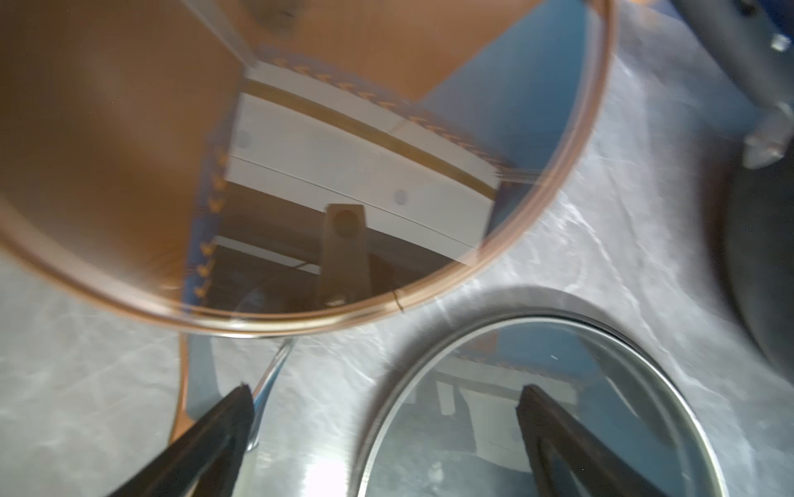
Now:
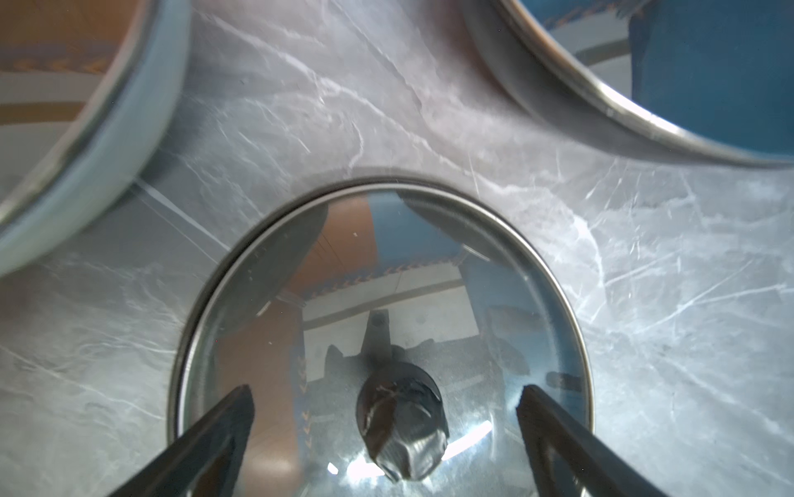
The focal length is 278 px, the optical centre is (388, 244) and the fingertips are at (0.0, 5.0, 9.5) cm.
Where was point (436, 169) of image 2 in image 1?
[637, 330]
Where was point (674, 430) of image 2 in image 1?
out of view
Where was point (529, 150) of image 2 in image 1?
[721, 355]
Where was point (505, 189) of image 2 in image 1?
[690, 380]
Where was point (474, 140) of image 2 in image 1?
[677, 321]
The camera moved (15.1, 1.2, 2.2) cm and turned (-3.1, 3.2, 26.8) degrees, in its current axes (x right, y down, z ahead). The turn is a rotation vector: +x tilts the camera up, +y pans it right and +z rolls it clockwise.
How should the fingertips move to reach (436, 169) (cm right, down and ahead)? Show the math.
In image 1: (637, 330)
Lens distortion: small
With the camera's turn undone = (637, 330) rotated by (3.1, -3.2, -26.8) degrees = (618, 200)
Parallax in x = 618 - 436 = 182 px
Pixels from centre = 618 - 388 = 230 px
Depth = (focal length · move right - pixels from centre · move ahead) / parallax = (278 · 15.1 - 230 · 2.2) / 182 = (4197.8 - 506) / 182 = 3691.8 / 182 = 20.3 cm
Right of the camera ≈ 3.5 cm
Down from the camera ≈ -5.2 cm
From the fingertips = (right, down, depth) - fingertips = (3.5, -5.2, 20.3) - (0.0, 5.0, 9.5) = (3.5, -10.2, 10.8) cm
Between the fingers? no
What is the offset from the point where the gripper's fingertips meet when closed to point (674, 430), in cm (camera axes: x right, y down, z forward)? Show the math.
In image 1: out of view, so can't triangulate
Depth ≈ 19.9 cm
Right of the camera ≈ 20.6 cm
Down from the camera ≈ 12.5 cm
From the fingertips = (right, down, depth) - fingertips = (20.6, 12.5, 19.9) - (0.0, 5.0, 9.5) = (20.6, 7.5, 10.4) cm
Between the fingers? no
